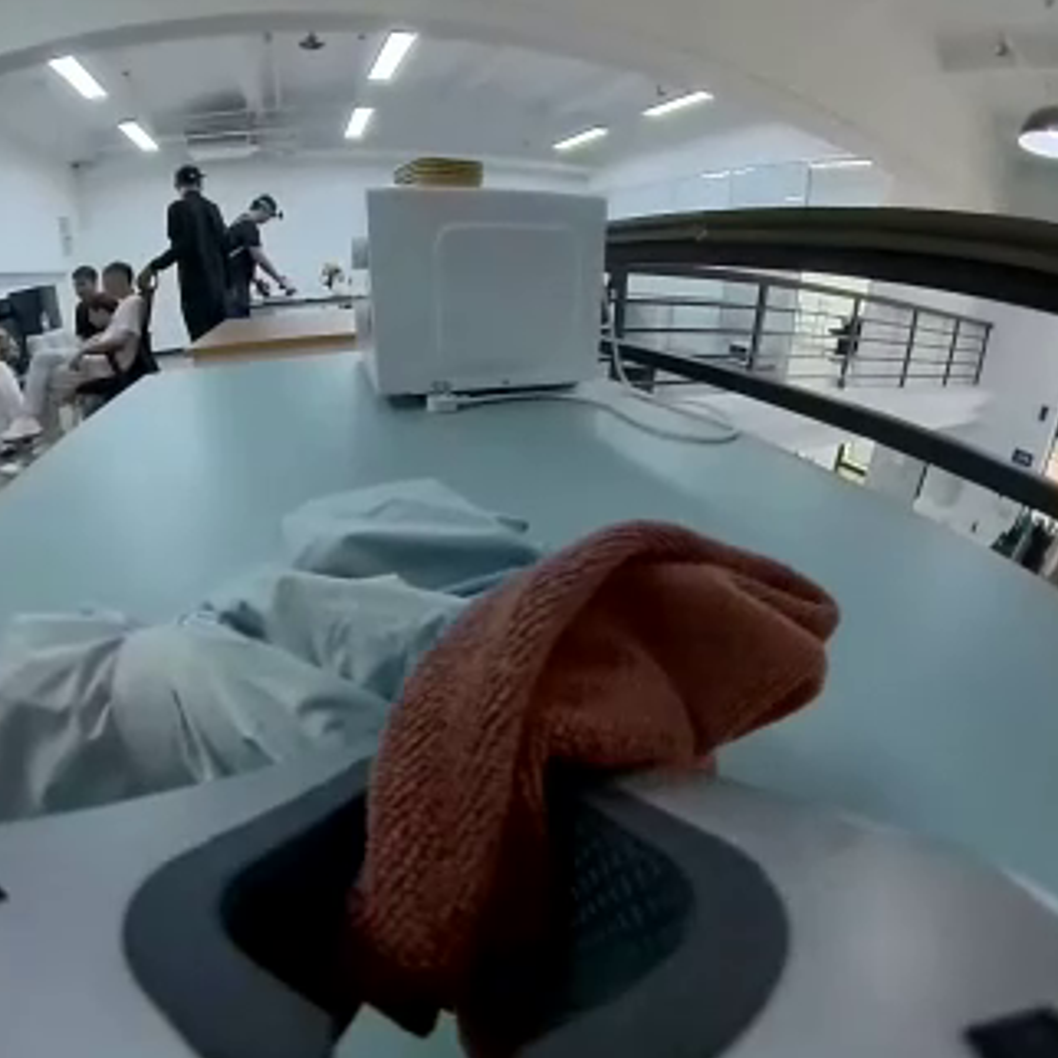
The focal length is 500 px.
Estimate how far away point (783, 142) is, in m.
4.059
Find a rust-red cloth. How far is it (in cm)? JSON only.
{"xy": [556, 734], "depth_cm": 8.5}
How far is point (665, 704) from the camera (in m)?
0.095
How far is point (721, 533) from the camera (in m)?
0.326
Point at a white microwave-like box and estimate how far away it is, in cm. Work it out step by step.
Location: (484, 290)
Endpoints: (481, 188), (481, 392)
Span in the image = 392 - 188 = 204 px
Real span ≈ 24.6 cm
Depth = focal length * real span / span in the image = 500 * 24.6 / 204 = 60.3 cm
